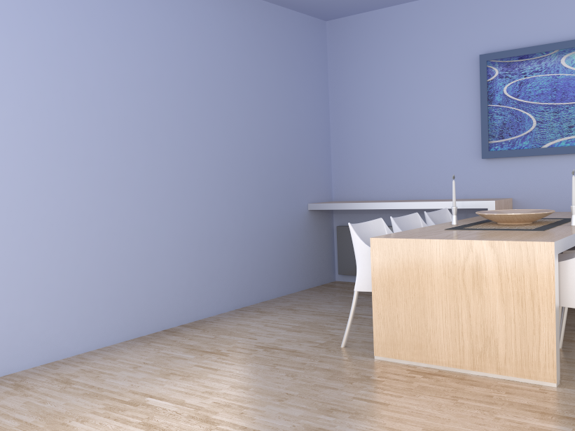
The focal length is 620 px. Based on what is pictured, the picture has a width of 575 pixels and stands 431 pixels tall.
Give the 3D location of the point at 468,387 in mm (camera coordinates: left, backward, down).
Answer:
(-899, -3115, 860)

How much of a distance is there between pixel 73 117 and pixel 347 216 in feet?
10.6

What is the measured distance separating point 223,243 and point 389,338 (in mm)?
1964

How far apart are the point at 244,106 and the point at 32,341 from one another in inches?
104

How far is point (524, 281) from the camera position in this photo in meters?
3.14

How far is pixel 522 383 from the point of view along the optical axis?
3.15 meters

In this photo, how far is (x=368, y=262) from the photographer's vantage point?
382 centimetres

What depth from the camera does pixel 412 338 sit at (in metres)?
3.52

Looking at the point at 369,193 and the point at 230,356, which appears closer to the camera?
the point at 230,356

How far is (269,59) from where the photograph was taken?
5.65 m

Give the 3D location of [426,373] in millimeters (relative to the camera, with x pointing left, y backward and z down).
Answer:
(-749, -3358, 853)

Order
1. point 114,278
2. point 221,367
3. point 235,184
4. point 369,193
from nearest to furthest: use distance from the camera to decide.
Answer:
point 221,367, point 114,278, point 235,184, point 369,193

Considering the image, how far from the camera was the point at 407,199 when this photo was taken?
19.7ft

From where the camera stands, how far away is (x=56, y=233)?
387 centimetres

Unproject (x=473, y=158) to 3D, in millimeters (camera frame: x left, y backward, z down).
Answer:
(-1662, -5616, -511)

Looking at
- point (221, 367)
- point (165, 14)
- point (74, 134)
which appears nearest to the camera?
point (221, 367)

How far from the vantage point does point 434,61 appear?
5765mm

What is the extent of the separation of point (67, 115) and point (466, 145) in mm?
3466

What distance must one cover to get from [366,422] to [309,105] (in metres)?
3.99

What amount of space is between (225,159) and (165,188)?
0.72 m

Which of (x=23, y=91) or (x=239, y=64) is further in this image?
(x=239, y=64)

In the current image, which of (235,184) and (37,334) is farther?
(235,184)

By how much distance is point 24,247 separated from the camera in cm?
370
